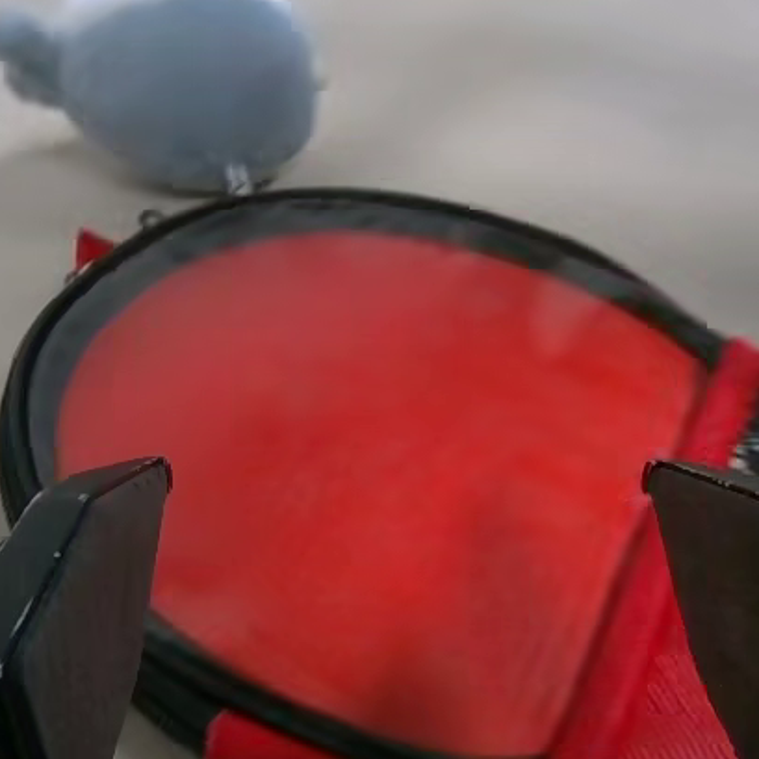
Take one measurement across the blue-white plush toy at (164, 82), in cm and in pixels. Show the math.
Physical span ≈ 10.0 cm
Opposite edges: (8, 82), (318, 82)
Span in pixels = 318 − 8 = 310 px
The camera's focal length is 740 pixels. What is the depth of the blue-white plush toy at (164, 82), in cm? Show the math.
Distance = focal length × physical span / span in pixels = 740 × 10.0 / 310 = 23.9 cm
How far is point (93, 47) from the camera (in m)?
0.22
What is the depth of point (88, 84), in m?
0.23
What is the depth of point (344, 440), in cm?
17.6
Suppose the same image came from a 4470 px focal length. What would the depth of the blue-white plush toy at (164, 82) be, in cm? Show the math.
Distance = focal length × physical span / span in pixels = 4470 × 10.0 / 310 = 144.2 cm
